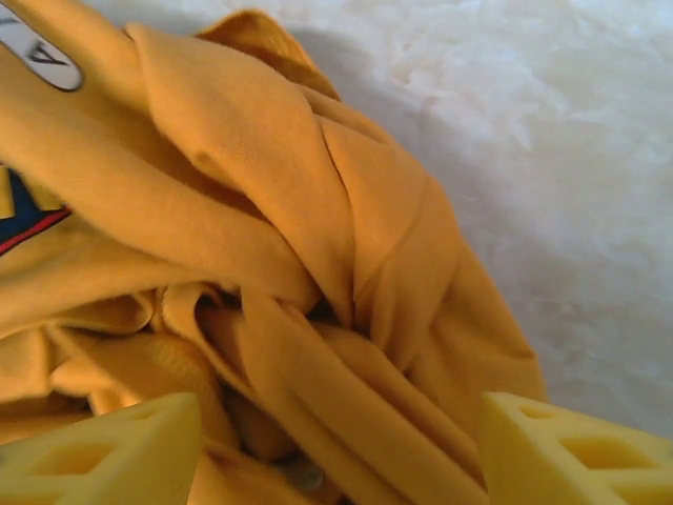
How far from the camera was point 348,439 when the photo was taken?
0.400 feet

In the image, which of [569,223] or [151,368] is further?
[569,223]

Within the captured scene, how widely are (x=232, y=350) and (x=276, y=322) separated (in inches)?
0.94

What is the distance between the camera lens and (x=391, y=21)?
0.225m

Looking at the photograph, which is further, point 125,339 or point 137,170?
point 125,339

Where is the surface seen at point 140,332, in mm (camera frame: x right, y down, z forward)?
(-67, 26, 141)

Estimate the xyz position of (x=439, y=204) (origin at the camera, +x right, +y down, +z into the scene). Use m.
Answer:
(0.034, -0.017, 0.138)

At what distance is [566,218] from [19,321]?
21.5 centimetres

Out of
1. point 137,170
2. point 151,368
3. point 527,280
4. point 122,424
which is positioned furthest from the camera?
point 527,280

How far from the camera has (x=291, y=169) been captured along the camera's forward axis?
12.0 cm

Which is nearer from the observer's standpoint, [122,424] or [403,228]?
[122,424]

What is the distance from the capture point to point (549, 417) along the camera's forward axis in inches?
2.87

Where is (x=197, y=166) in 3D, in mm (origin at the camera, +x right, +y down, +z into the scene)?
(-41, -26, 120)

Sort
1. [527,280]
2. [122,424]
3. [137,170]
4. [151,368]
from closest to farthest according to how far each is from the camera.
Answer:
[122,424], [137,170], [151,368], [527,280]

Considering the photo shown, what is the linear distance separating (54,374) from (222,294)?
57 millimetres

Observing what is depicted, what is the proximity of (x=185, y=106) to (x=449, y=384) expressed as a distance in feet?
0.394

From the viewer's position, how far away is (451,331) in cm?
14.2

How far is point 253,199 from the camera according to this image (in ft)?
0.391

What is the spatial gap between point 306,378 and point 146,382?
0.053m

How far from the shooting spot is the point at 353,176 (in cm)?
12.3

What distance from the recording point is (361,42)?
224 millimetres

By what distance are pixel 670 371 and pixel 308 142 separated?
180 millimetres

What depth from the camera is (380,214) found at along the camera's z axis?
0.124m
